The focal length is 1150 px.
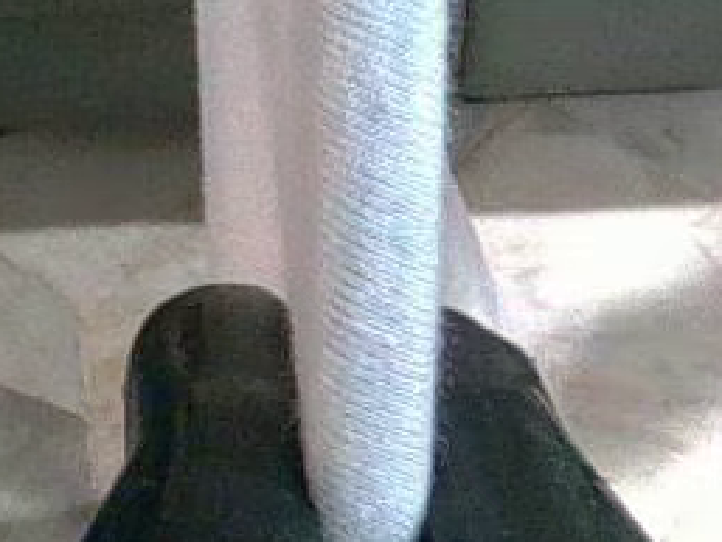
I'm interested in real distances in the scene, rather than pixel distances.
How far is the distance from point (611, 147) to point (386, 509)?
1.11 metres

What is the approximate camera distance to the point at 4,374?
3.235 feet

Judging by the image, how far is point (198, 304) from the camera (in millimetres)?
76

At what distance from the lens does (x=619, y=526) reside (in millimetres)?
65

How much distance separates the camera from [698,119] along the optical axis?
1.16 metres

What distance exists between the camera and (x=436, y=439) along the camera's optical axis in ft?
0.23

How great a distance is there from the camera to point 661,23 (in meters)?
1.02

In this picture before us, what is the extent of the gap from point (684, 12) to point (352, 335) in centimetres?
100.6

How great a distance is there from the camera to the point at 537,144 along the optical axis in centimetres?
114.4

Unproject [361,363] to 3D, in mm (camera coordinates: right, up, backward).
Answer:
(0, -5, -63)

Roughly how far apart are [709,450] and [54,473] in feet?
1.75

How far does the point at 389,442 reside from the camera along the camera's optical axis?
6.4cm

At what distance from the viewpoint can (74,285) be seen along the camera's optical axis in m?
1.04

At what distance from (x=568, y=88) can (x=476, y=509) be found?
1080 millimetres

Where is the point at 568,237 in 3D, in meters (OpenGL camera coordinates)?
(0.188, 0.031, -1.075)

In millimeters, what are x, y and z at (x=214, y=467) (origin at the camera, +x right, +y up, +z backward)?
(-8, -11, -63)

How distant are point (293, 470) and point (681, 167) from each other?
3.643 feet

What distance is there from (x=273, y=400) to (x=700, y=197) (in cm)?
108.7
